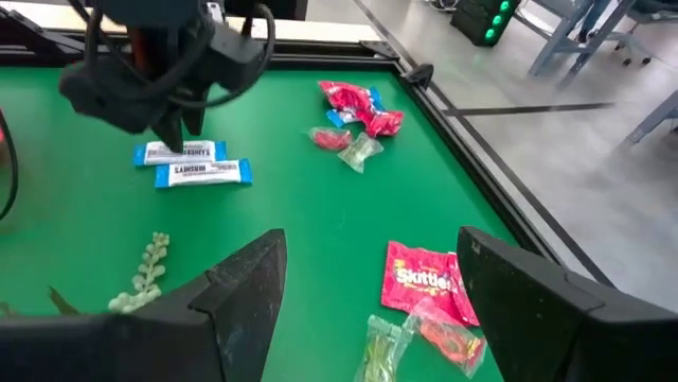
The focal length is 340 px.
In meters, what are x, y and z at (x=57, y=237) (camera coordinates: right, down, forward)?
(-0.243, 0.042, 0.296)

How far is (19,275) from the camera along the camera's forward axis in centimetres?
27.0

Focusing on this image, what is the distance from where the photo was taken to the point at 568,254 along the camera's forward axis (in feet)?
5.147

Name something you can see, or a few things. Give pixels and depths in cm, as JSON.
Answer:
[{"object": "red packet", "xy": [424, 278], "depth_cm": 33.7}]

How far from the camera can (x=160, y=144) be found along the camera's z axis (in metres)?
0.386

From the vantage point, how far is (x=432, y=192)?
43.1 cm

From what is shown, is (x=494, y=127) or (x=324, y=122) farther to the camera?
(x=494, y=127)

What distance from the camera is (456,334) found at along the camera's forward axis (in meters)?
0.294

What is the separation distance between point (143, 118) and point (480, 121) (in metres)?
2.247

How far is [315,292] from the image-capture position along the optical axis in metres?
0.310

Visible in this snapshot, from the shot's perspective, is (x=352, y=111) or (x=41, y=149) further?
(x=352, y=111)

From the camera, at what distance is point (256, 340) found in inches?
3.22

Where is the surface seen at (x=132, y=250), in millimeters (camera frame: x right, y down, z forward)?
(-180, 55, 301)

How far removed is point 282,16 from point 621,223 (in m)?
2.375

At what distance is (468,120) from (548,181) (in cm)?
59.0

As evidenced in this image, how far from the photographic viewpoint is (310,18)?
8.960ft

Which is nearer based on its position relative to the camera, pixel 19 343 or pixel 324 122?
pixel 19 343

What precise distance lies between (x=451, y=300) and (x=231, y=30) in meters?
0.321
